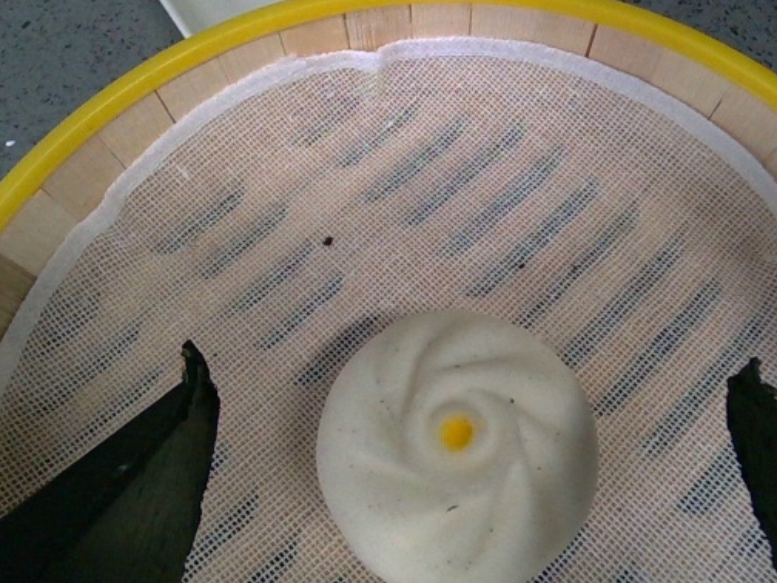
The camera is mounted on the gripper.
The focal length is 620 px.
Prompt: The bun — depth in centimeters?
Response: 11.0 cm.

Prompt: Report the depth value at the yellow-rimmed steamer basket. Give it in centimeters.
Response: 15.3 cm.

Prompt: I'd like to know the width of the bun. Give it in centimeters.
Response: 5.4 cm.

